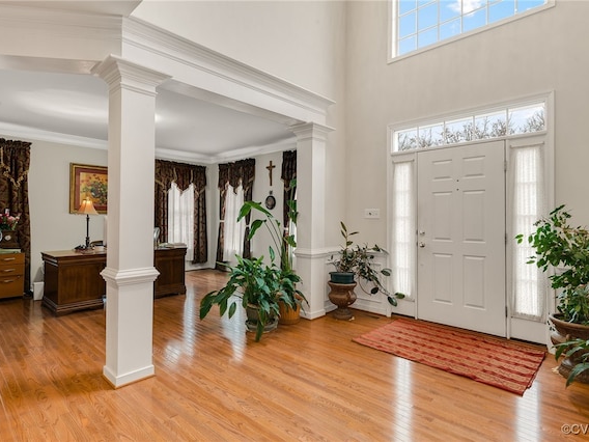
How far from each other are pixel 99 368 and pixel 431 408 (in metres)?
2.53

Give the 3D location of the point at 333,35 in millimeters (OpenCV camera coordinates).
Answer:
(517, -2460, 4508)

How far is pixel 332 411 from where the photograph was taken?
2166 millimetres

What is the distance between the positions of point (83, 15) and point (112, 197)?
128cm

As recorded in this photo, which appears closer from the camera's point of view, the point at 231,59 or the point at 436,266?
the point at 231,59

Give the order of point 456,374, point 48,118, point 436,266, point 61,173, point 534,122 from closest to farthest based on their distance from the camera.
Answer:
point 456,374 < point 534,122 < point 436,266 < point 48,118 < point 61,173

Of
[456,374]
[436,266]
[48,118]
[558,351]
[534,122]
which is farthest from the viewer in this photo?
[48,118]

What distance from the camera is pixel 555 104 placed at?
3.20 meters

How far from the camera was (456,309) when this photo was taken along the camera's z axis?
12.4 feet

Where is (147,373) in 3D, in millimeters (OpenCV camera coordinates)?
(-1112, 1152, 2570)

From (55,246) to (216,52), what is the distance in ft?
15.8

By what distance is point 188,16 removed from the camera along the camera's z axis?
2.87 meters

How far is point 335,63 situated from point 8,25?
3.44m

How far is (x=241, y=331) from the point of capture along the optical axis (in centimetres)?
366

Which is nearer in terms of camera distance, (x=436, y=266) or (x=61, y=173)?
(x=436, y=266)

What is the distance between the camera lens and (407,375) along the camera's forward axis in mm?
2685

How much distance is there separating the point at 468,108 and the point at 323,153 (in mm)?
1689

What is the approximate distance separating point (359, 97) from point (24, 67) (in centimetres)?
359

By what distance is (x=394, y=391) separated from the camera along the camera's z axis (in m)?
2.42

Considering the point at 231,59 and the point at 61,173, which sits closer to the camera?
the point at 231,59

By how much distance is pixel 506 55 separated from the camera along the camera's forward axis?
3.49m

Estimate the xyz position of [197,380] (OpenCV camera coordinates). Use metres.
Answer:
(-0.73, 1.20, 2.56)

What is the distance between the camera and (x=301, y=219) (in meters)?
4.27
